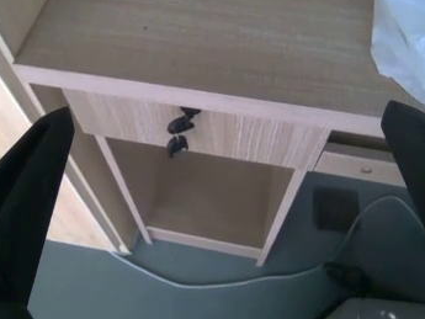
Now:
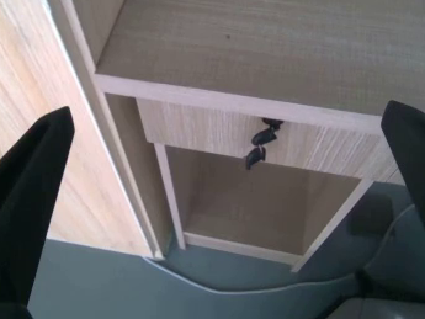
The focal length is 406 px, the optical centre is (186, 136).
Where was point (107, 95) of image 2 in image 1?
[33, 86]
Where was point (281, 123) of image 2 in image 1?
[198, 112]
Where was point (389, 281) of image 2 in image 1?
[352, 275]
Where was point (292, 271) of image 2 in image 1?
[257, 265]
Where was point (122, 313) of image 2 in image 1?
[87, 307]
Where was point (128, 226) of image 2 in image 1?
[84, 218]
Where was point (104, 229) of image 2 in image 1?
[62, 223]
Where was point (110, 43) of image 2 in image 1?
[32, 34]
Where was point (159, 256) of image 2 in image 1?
[125, 251]
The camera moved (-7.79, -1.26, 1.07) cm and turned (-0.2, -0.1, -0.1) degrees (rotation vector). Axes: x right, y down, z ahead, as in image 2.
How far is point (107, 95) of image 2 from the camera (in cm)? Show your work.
Match in image 1: (33, 86)
Lens distortion: small
Corrected for the turn = (33, 86) rotated by (0.2, 0.1, 0.1) degrees = (34, 84)
Parallax in x = 34 - 107 = -73 px
Pixels from centre = 34 - 186 = -152 px
Depth = (focal length * move right - pixels from centre * move ahead) / parallax = (406 * (-7.79) - (-152) * 1.07) / (-73) = (-3162.74 - (-162.64)) / (-73) = -3000.1 / (-73) = 41.1 cm
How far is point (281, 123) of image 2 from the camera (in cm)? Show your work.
Match in image 1: (198, 112)
Lens distortion: small
Corrected for the turn = (198, 112) rotated by (0.2, 0.1, 0.1) degrees = (199, 111)
Parallax in x = 199 - 281 = -82 px
Pixels from centre = 199 - 186 = 13 px
Depth = (focal length * move right - pixels from centre * move ahead) / parallax = (406 * (-7.79) - 13 * 1.07) / (-82) = (-3162.74 - 13.91) / (-82) = -3176.65 / (-82) = 38.7 cm
